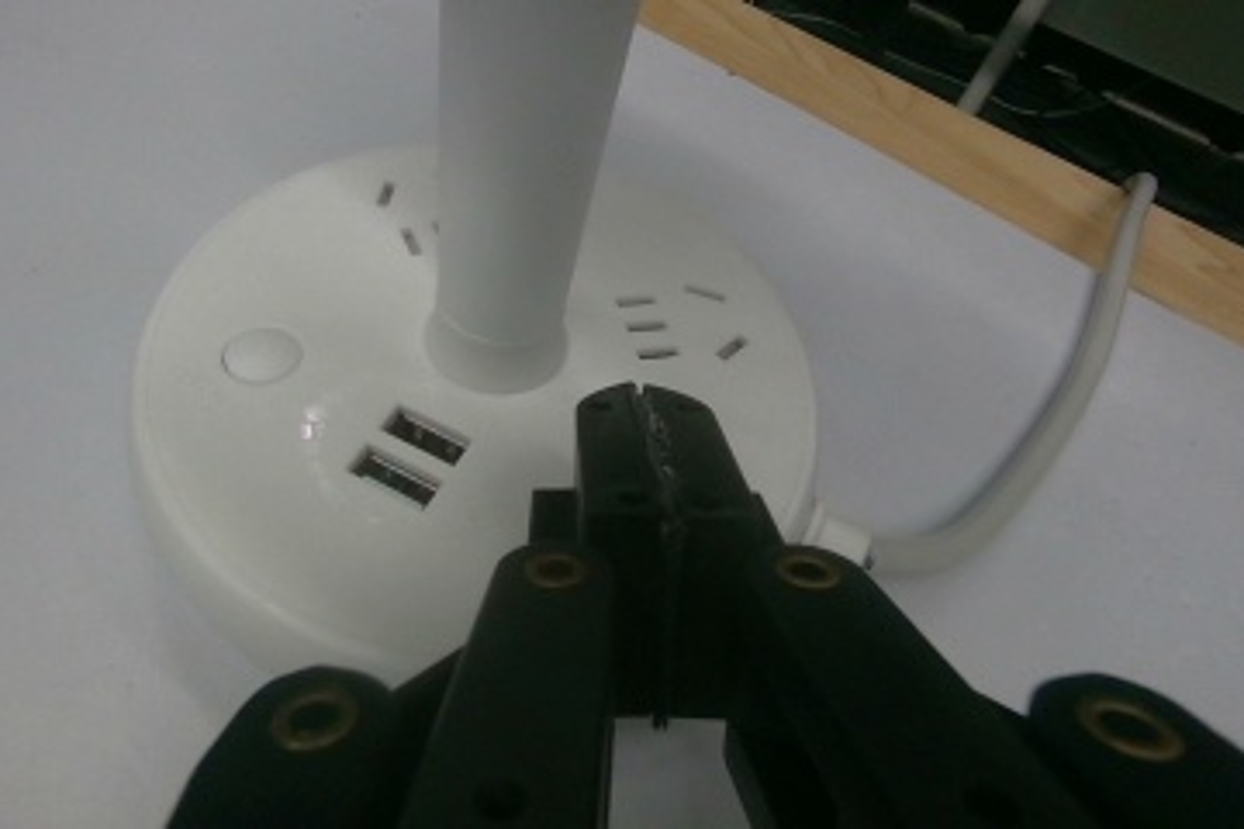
How far should the jaws open to grab the round button at <260, 354>? Reply in plain English.
Answer:
Side to side, the width of the round button at <260, 354> is about 1.2 cm.
